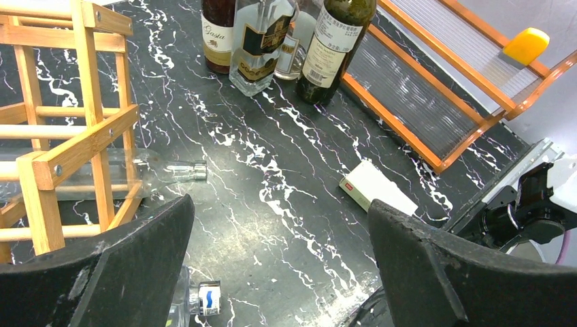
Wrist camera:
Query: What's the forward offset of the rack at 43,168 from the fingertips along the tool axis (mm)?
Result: Along where the gripper points, the separation between its tips and the rack at 43,168 is 33 millimeters.
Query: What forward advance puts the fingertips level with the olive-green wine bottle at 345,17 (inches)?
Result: Along where the gripper points, the separation between its tips and the olive-green wine bottle at 345,17 is 12.9 inches.
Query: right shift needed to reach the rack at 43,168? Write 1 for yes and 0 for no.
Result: 0
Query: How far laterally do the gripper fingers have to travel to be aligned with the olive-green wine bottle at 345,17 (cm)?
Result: To line the gripper up with the olive-green wine bottle at 345,17, it needs to move 8.7 centimeters to the right.
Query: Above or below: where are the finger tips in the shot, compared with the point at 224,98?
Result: The finger tips appear below the point at 224,98 in the shot.
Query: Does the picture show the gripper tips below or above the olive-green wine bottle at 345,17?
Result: In the picture, the gripper tips are below the olive-green wine bottle at 345,17.
